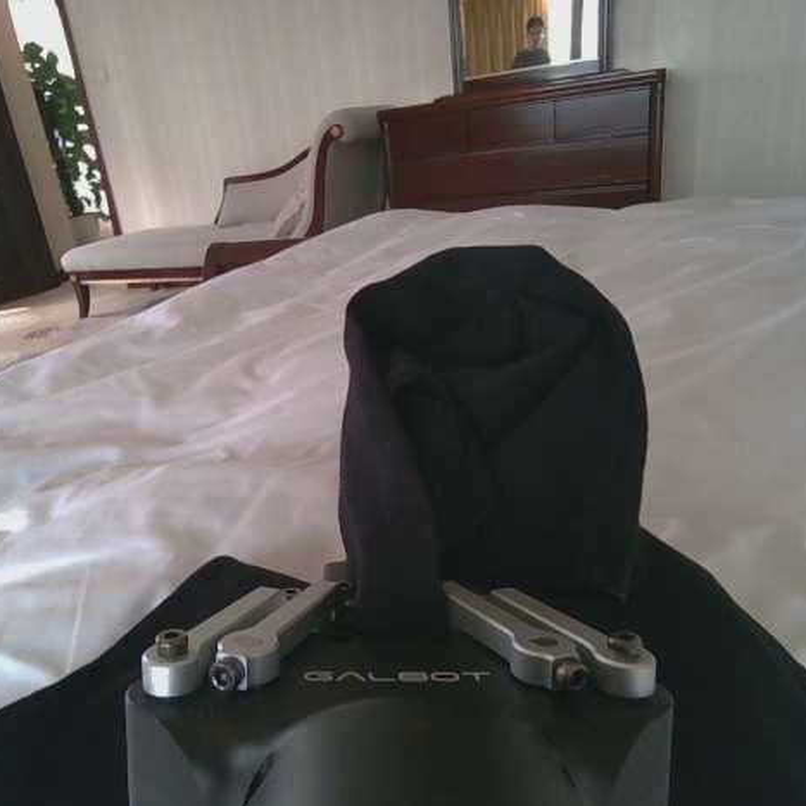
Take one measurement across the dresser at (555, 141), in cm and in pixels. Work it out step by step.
Physical size ≈ 113.8 cm
Edges: (385, 149), (661, 137)
Size in the image = √((661 − 385)² + (149 − 137)²) = 276 px
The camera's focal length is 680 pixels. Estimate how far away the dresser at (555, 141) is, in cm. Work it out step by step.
Distance from the camera = focal length × physical size / size in the image = 680 × 113.8 / 276 = 280.4 cm
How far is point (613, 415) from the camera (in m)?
0.22
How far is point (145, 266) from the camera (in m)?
3.55
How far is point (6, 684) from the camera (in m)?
0.33
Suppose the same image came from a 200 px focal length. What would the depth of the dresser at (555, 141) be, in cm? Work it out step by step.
Distance from the camera = focal length × physical size / size in the image = 200 × 113.8 / 276 = 82.5 cm
